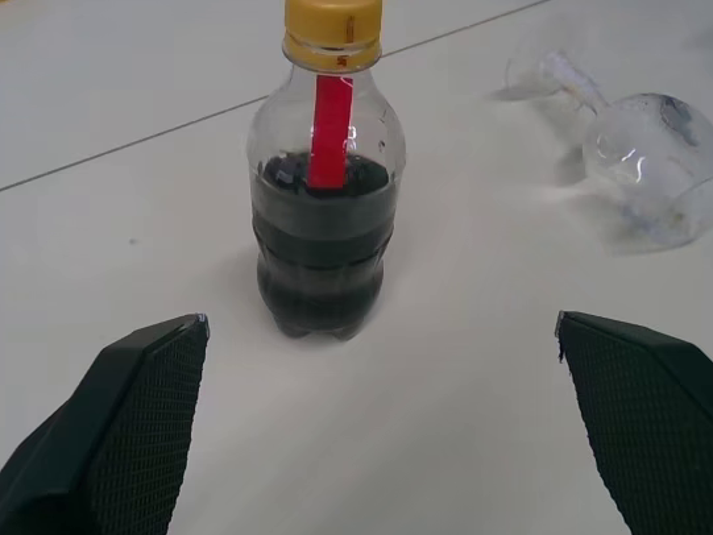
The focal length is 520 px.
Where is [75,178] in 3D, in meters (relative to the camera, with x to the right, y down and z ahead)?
(-0.176, -0.056, 0.320)

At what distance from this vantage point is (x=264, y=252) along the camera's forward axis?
22.3cm

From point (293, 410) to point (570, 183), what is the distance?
0.781ft

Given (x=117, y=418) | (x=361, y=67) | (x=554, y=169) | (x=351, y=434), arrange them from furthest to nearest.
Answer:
(x=554, y=169), (x=351, y=434), (x=361, y=67), (x=117, y=418)

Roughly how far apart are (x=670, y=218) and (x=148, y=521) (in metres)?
0.337

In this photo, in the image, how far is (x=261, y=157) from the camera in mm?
187

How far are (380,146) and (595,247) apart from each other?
0.191 metres

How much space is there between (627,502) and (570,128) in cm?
35.6

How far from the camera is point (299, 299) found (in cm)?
22.7

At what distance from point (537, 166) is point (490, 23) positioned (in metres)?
0.201

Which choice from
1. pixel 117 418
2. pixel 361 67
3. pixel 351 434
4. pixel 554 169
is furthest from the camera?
pixel 554 169

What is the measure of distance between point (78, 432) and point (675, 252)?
0.342 m

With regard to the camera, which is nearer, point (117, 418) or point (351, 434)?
point (117, 418)

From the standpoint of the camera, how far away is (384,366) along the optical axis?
0.254 meters

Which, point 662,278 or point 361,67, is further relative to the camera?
point 662,278

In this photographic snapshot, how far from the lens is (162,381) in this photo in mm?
78

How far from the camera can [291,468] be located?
219mm

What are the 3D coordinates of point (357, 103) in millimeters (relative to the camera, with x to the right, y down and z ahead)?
(0, -52, 166)

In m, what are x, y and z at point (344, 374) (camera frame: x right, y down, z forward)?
(-0.006, 0.052, 0.250)

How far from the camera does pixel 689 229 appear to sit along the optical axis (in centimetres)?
32.6

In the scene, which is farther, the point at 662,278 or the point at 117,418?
the point at 662,278

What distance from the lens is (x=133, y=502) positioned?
6.6 cm

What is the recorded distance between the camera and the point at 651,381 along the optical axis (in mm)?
75
